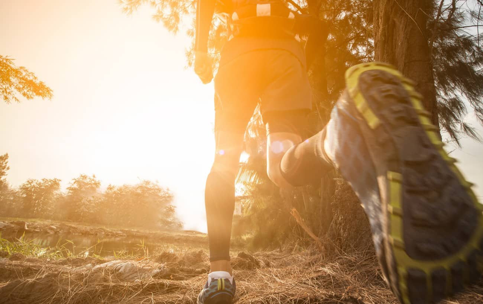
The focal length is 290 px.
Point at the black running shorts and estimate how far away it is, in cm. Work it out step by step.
Position in the image: (262, 88)
Edges: (214, 98), (309, 85)
Apparent span = sqrt((309 - 214)**2 + (98 - 85)**2) = 96 px
Real span ~ 35.0 cm
Depth = focal length * real span / apparent span = 290 * 35.0 / 96 = 105.7 cm
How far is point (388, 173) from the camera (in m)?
0.521
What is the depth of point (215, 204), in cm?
95.3
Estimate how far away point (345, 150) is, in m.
0.607
